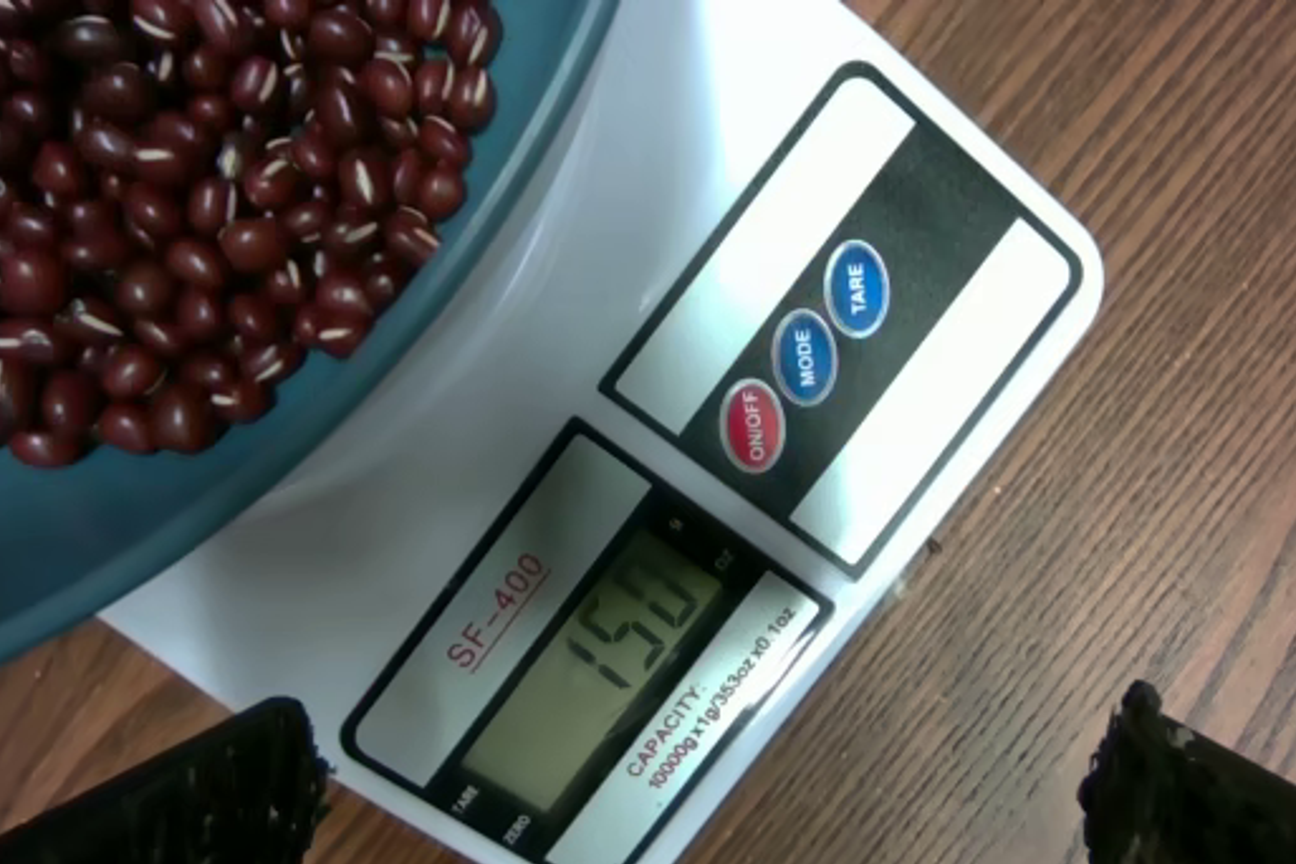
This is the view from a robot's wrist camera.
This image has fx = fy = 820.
The white scale @ (x=549, y=584): which way does the bowl @ (x=127, y=506) have to move to get there, right or left?
right
Moving the bowl @ (x=127, y=506) horizontally to reach the display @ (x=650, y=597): right or left?
right
If the white scale @ (x=549, y=584) stays put, does the bowl @ (x=127, y=506) need a nudge closer to the camera or farther from the camera to meet it?
farther
Given a maximum jaw aperture of 0.8 centimetres, is the display too wide to be grasped between the jaws?
yes
In camera depth, does carrying the display to the bowl @ (x=127, y=506) take it farther from the lens or closer to the lens?
closer
